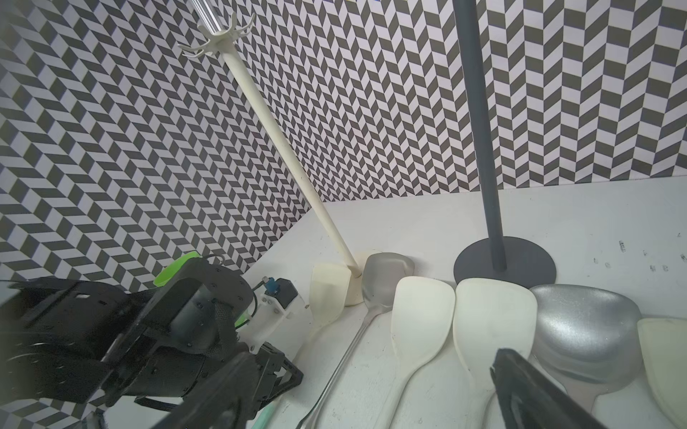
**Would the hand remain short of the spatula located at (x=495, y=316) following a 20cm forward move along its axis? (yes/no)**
no

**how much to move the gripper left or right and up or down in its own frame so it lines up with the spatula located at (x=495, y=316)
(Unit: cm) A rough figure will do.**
right: 16, down: 13

